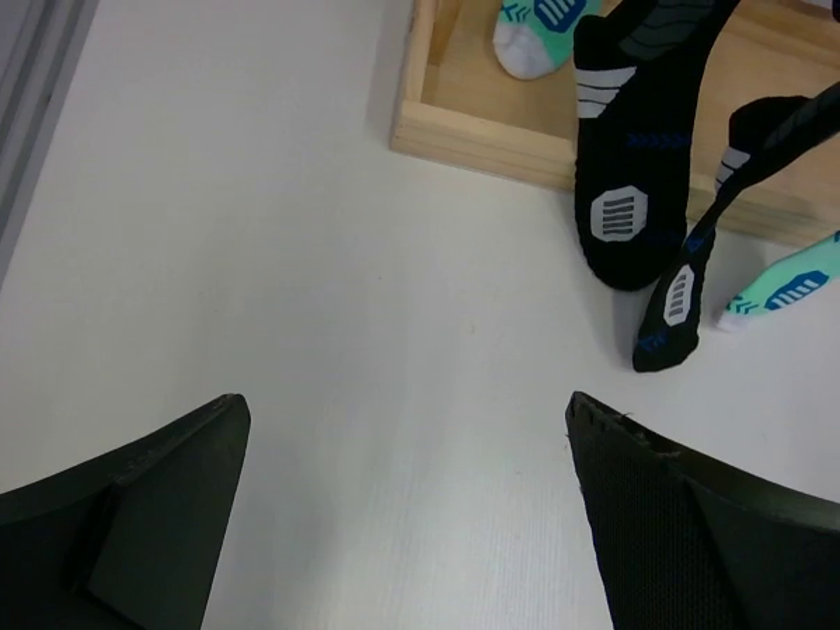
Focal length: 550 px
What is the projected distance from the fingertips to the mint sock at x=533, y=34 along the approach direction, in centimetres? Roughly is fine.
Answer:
43 centimetres.
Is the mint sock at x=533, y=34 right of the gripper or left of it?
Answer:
Right.
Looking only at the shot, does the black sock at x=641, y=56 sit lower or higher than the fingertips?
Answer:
Higher.
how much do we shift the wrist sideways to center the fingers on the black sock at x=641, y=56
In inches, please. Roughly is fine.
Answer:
Right by 6 inches.
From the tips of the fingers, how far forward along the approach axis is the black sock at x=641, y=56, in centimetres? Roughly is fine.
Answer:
29 centimetres.
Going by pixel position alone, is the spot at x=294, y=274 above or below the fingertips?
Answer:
Above.
